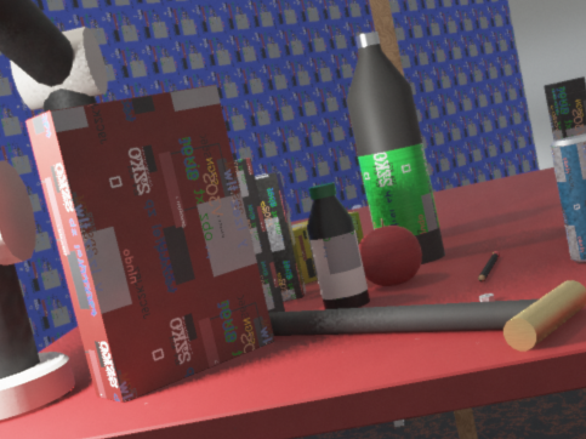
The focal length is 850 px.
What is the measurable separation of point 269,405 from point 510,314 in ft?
0.700

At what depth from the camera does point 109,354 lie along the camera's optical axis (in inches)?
29.86

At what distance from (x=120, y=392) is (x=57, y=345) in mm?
400

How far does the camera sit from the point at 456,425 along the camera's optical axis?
276.4 centimetres

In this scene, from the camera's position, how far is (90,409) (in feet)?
2.510

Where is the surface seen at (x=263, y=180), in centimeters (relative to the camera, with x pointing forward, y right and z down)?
(106.1, -3.6, -4.9)

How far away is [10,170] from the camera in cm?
84.0

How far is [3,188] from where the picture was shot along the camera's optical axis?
812mm

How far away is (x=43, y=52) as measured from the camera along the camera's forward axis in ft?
3.725

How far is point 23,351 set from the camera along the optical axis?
825 millimetres

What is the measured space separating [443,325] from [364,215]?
1147 millimetres

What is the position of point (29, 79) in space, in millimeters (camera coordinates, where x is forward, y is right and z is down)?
(1229, -378, -201)

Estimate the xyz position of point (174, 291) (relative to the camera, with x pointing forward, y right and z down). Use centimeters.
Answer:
(80.0, -11.2, 6.8)

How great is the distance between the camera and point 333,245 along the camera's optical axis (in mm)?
935

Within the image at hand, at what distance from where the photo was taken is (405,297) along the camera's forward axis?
940 mm
